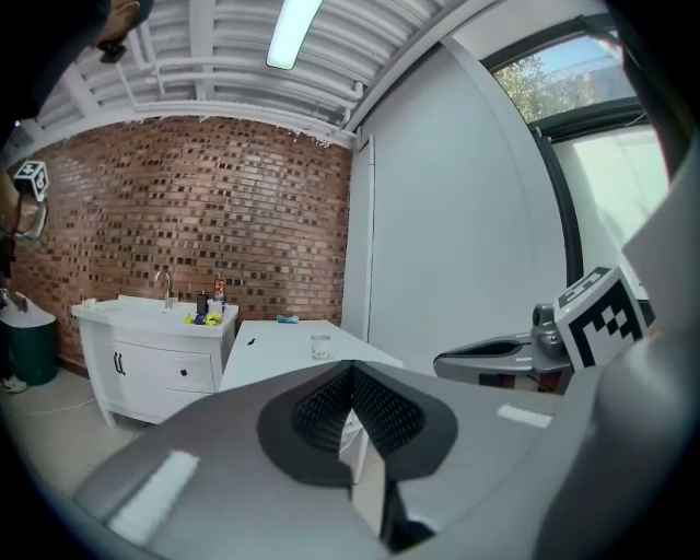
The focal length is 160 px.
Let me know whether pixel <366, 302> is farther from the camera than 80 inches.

no

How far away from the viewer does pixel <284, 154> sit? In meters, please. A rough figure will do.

1.19 meters.

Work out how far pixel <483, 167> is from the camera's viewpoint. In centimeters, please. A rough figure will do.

48 centimeters or so.

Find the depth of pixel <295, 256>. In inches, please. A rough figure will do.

Maybe 49 inches.

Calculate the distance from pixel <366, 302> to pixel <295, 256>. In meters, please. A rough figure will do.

~0.66 meters

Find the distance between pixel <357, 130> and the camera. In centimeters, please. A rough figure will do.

Maybe 143 centimeters.

